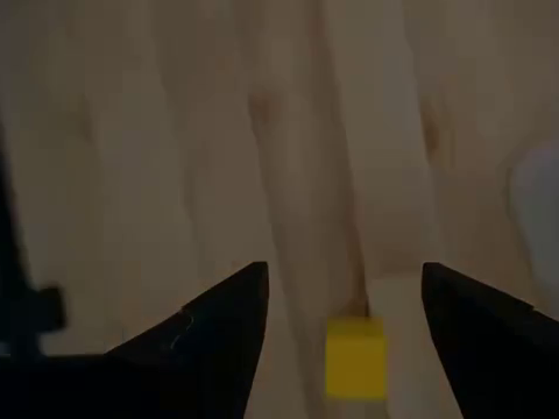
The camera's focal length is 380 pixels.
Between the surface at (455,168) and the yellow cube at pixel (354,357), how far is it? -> 0.113 meters
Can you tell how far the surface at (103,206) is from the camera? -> 0.230 meters
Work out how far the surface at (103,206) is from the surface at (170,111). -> 0.068 meters
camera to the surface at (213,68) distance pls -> 0.218 meters
